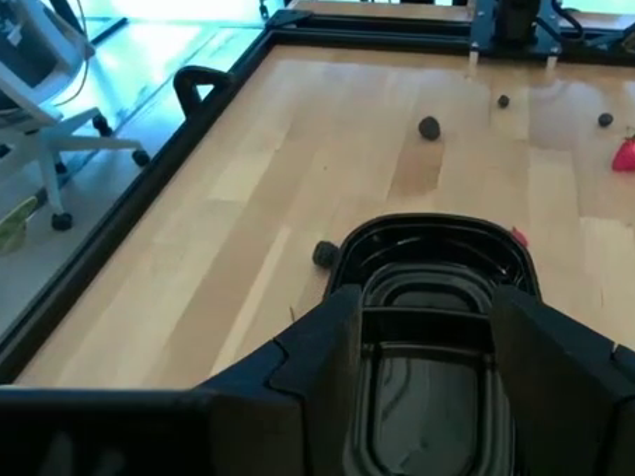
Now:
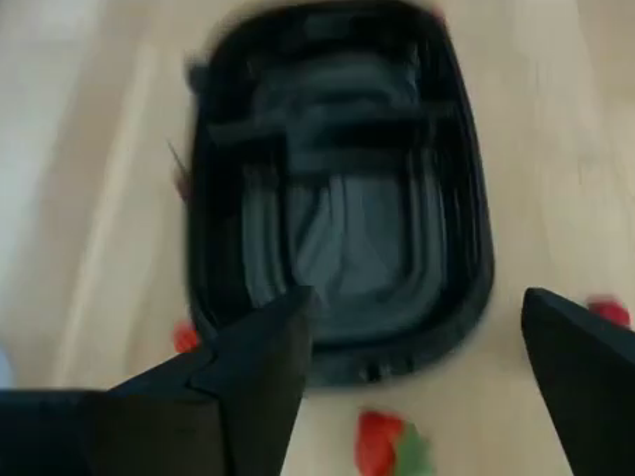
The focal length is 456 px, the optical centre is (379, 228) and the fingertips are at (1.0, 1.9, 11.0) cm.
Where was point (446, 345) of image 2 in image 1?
out of view
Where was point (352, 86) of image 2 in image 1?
[449, 287]
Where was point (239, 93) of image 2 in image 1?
[358, 274]
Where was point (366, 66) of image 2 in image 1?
[461, 274]
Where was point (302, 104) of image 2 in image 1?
[406, 293]
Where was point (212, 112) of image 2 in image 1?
[337, 290]
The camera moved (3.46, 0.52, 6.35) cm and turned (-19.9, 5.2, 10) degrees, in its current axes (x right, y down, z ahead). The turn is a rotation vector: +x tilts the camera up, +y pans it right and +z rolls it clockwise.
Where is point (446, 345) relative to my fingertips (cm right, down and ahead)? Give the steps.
Same point in image 1: out of view, so can't triangulate
Depth: about 20.2 cm
Right of the camera = (x - centre x) * depth / focal length = (446 - 379) * 20.2 / 456 = 3.0 cm
Down from the camera = (y - centre y) * depth / focal length = (345 - 228) * 20.2 / 456 = 5.2 cm
Offset = (right, down, depth) - fingertips = (3.0, 5.2, 20.2) - (1.0, 1.9, 11.0) = (2.0, 3.3, 9.2) cm
Between the fingers? no
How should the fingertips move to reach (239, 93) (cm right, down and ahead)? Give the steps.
Same point in image 1: (358, 274)
Lens distortion: small
With the camera's turn undone = (358, 274) rotated by (19.9, -5.2, -10) degrees = (309, 120)
Shift in x = 309 - 239 = 70 px
Pixels from centre = 309 - 379 = -70 px
Depth = (focal length * move right - pixels from centre * move ahead) / shift = (456 * 3.46 - (-70) * 6.35) / 70 = (1577.76 - (-444.5)) / 70 = 2022.26 / 70 = 28.9 cm
Right of the camera: about -9.0 cm
Down from the camera: about -8.7 cm
Offset = (right, down, depth) - fingertips = (-9.0, -8.7, 28.9) - (1.0, 1.9, 11.0) = (-10.0, -10.6, 17.9) cm
Between the fingers? no
